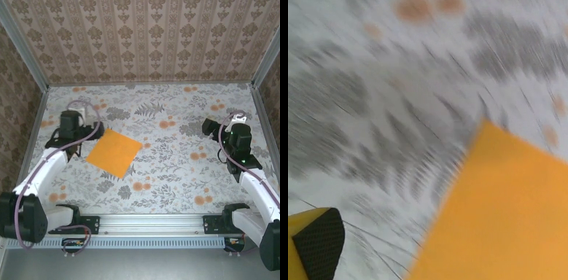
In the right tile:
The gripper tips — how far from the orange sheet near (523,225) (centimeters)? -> 16.7cm
